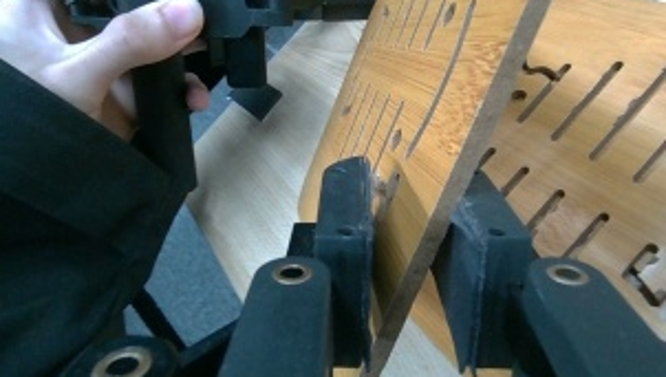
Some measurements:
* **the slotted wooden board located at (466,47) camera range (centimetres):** 8
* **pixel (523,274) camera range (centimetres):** 7
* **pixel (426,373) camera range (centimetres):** 16
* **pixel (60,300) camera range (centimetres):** 19
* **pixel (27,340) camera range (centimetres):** 18
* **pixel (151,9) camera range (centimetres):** 17
